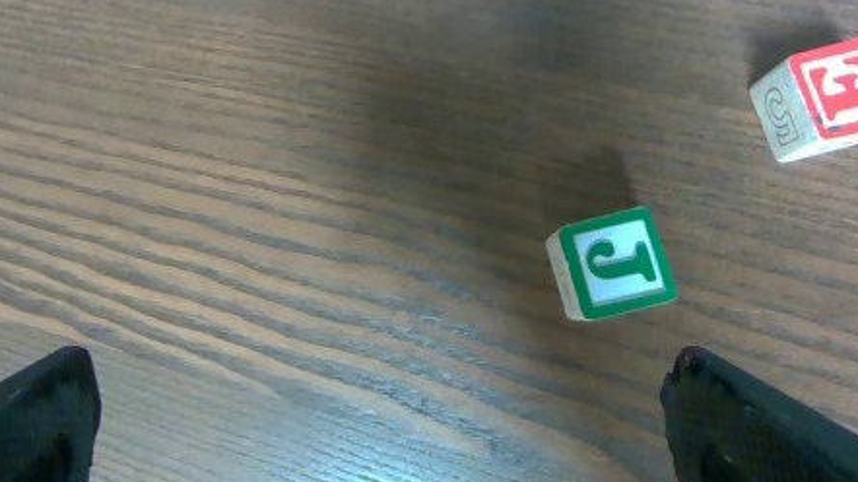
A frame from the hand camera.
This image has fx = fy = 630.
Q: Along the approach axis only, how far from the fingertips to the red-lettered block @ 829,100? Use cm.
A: 11.6
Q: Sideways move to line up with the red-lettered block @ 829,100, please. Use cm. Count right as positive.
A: 14.5
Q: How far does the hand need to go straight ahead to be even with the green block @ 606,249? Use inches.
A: 3.7
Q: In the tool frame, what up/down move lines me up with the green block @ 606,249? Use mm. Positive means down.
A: 39
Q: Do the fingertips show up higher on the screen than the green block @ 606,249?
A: no
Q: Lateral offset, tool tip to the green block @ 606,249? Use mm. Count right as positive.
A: 73
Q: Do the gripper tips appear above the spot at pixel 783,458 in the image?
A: yes
